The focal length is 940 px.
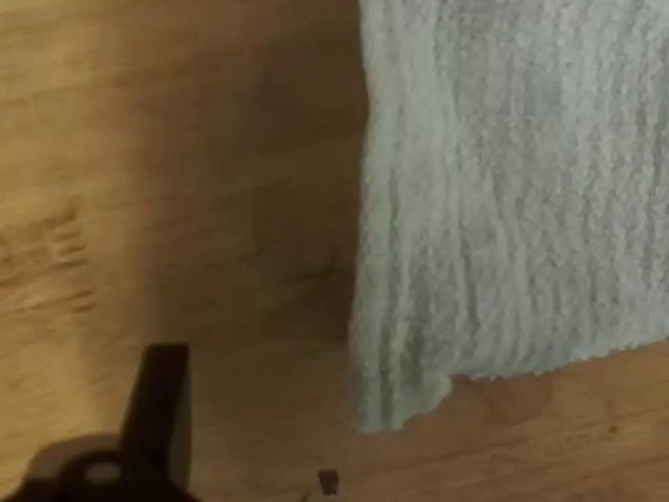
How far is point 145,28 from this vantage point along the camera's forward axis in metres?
0.19

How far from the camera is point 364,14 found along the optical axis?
0.17 meters

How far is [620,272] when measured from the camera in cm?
18.1

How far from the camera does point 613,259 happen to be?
0.18m

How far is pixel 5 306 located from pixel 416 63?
0.10 metres

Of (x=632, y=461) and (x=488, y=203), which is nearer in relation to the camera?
(x=488, y=203)

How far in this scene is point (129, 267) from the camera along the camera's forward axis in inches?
7.78

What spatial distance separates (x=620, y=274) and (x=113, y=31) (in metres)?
0.11

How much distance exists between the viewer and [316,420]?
0.21m

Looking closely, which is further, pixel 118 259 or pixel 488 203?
pixel 118 259

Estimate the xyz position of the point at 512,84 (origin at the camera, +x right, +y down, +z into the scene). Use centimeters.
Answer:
(3.3, -3.1, 18.0)

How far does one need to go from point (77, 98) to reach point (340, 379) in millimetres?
82

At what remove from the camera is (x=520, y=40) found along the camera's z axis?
7.03 inches

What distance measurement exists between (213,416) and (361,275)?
62 mm

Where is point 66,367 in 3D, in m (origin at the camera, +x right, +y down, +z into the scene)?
(-0.058, 0.025, 0.201)

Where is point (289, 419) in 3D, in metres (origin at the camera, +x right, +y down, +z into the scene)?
(-0.010, 0.037, 0.207)

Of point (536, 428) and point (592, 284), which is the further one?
point (536, 428)

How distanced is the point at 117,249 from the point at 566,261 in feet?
0.30

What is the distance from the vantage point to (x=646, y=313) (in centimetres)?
18.3

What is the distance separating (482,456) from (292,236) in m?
0.07

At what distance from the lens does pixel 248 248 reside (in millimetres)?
199
